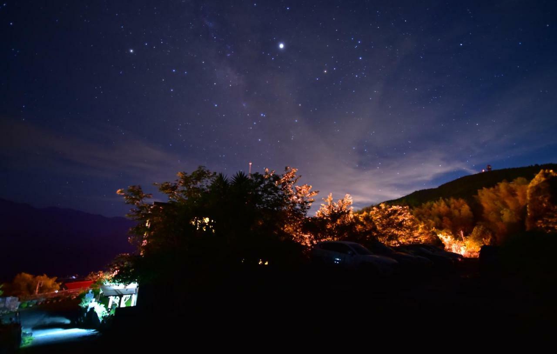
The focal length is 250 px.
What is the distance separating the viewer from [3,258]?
67.0 metres

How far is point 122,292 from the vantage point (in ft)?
43.3

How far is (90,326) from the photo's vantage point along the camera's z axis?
480 inches

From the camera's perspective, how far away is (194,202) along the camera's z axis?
7.01 meters

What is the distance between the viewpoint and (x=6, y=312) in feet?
37.7

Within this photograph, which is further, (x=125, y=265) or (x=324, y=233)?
(x=324, y=233)

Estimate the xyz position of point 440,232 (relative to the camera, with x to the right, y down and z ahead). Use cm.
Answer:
(2062, 711, 3122)

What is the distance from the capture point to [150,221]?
7980 millimetres

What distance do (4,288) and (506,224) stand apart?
5302 centimetres

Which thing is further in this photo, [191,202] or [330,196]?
[330,196]

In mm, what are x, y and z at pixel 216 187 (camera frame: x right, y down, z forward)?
(-1854, 304, 7285)

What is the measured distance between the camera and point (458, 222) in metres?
32.0

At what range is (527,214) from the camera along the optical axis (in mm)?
21562

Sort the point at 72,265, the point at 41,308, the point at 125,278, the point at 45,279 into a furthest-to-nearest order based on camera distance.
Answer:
1. the point at 72,265
2. the point at 45,279
3. the point at 41,308
4. the point at 125,278

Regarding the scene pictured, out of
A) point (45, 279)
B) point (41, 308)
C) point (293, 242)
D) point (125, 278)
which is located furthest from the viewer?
point (45, 279)

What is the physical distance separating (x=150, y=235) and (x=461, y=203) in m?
40.3

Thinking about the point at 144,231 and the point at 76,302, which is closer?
the point at 144,231

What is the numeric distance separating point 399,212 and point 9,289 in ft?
138

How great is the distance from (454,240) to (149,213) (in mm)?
33606

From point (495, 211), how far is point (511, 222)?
3332 mm

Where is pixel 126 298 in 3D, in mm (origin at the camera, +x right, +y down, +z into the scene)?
(-8767, 7057, 14188)

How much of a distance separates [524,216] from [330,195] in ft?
62.9

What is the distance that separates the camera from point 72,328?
12305mm
